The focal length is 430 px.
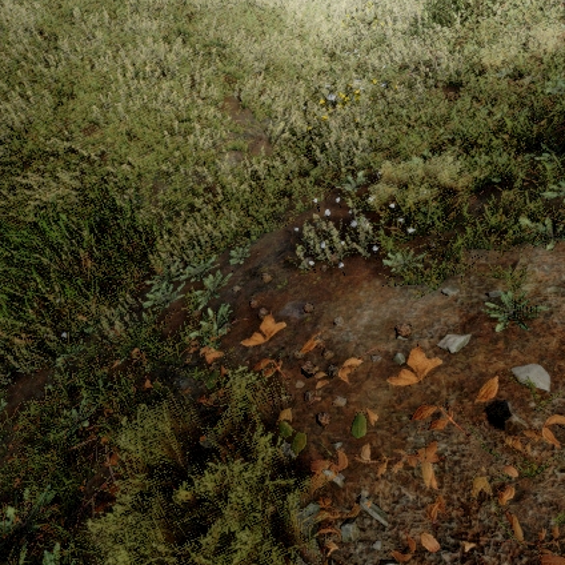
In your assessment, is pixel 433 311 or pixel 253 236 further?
pixel 253 236

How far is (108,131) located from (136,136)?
0.24m

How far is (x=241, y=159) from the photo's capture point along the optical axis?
3.74 meters

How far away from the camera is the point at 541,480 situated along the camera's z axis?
4.52 feet

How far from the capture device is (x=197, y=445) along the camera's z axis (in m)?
1.87

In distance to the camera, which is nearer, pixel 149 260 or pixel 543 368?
pixel 543 368

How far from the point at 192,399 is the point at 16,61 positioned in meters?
3.89

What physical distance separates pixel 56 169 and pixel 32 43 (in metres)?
1.32

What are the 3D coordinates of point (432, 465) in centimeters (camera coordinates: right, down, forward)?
(52, 65, 151)

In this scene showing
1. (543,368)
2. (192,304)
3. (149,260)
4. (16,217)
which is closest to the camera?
(543,368)

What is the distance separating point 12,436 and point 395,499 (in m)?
2.30

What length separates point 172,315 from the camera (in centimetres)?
279

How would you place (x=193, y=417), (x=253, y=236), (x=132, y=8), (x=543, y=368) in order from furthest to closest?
(x=132, y=8)
(x=253, y=236)
(x=193, y=417)
(x=543, y=368)

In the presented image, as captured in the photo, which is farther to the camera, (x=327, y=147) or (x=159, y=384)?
(x=327, y=147)

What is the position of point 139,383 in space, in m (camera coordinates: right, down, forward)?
(-0.84, 0.59, 2.38)

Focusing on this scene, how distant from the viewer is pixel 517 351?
5.73ft

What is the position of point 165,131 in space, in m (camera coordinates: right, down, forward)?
(-1.01, -1.27, 3.65)

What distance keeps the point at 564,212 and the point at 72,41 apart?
436cm

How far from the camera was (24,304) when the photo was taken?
10.3ft

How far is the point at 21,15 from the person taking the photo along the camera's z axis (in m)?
4.26

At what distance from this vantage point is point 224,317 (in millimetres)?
2494

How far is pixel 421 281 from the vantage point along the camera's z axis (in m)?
2.20

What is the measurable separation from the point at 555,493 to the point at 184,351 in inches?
66.5
